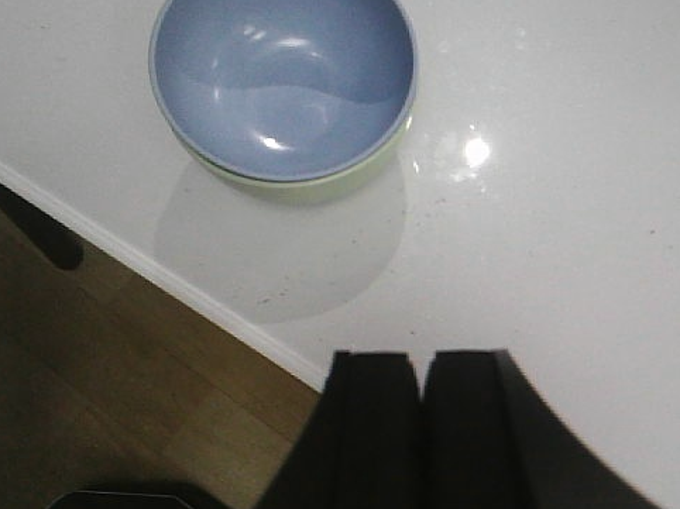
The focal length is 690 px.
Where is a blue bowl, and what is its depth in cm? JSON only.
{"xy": [282, 55], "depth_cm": 42.1}
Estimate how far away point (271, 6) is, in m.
0.406
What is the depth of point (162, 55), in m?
0.358
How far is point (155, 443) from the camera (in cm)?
105.5
